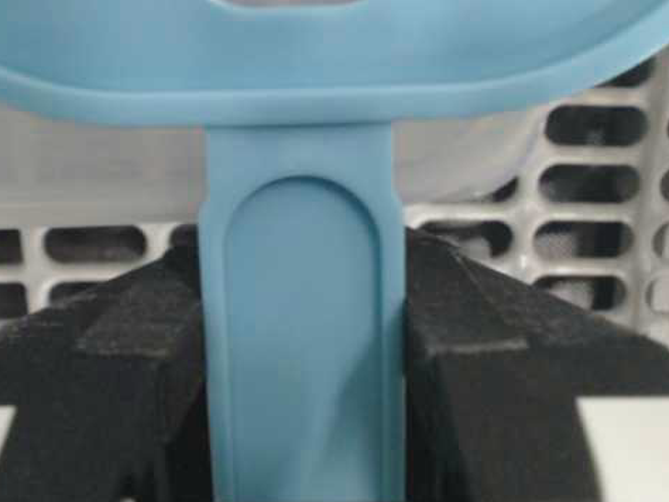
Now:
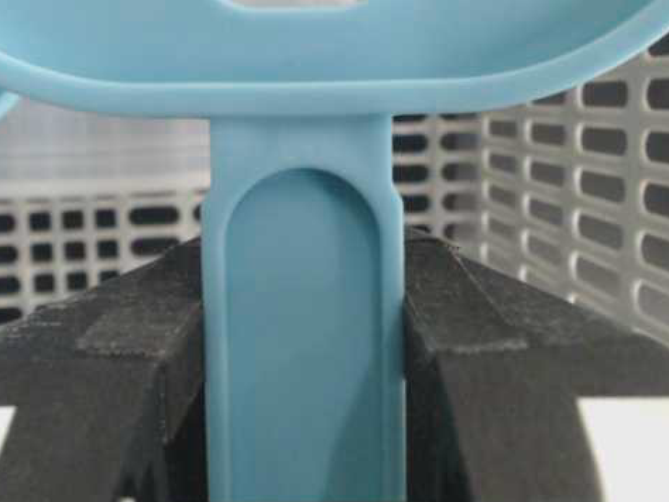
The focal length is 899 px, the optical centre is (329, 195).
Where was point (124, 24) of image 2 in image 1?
out of view
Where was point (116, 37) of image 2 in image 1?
out of view
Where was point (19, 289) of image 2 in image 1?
out of view
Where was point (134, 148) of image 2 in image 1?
out of view
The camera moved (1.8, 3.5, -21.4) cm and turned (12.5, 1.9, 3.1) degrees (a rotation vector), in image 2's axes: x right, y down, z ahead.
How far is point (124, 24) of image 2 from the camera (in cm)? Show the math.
In image 1: out of view, so can't triangulate
Estimated depth ≈ 12.8 cm
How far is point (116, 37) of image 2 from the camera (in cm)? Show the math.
In image 1: out of view, so can't triangulate
Estimated depth ≈ 12.8 cm
